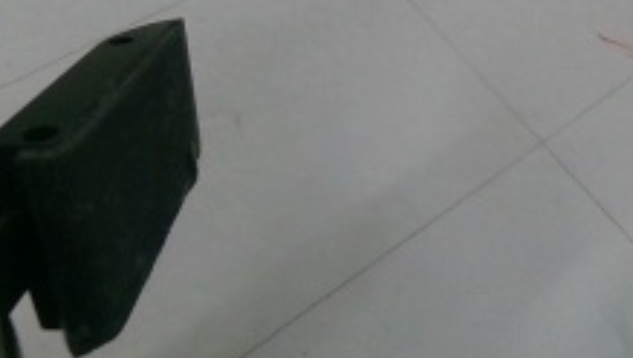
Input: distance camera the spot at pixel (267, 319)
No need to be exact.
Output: 6 inches
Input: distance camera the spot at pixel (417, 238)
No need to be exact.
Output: 6 inches
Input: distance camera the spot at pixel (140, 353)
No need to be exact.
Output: 6 inches
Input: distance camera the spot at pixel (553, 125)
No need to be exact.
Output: 6 inches
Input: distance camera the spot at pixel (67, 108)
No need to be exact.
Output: 3 inches
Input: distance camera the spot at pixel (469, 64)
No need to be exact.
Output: 7 inches
